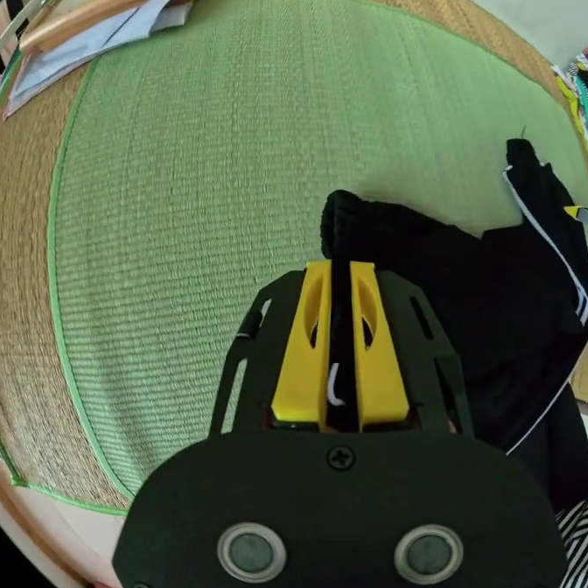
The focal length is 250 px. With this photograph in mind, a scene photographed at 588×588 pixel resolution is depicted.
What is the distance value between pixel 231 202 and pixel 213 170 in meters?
0.041

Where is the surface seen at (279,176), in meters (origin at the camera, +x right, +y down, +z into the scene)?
(-0.018, -0.120, 0.238)

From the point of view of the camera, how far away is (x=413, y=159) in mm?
257

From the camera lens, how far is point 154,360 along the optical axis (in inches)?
9.04

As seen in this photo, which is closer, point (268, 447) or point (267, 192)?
point (268, 447)

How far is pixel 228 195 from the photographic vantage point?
23.3cm

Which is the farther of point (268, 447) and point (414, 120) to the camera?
point (414, 120)

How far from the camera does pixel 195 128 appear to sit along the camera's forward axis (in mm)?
222

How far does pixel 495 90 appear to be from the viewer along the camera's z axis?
273 millimetres

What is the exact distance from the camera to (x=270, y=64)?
22.5cm

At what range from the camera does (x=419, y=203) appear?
26.0 cm

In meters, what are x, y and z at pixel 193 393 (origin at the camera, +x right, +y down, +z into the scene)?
(-0.105, 0.101, 0.237)

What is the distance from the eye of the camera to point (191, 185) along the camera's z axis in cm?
22.7

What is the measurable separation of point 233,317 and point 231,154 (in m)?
0.165

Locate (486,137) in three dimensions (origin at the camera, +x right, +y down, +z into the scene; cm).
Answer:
(31.4, -26.2, 27.3)

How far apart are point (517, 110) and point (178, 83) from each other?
2.102 feet

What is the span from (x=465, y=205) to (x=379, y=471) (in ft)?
1.154

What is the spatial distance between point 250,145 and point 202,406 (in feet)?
0.898

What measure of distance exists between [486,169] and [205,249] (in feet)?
1.359

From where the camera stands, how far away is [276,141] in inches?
9.24

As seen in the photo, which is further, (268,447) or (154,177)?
(154,177)
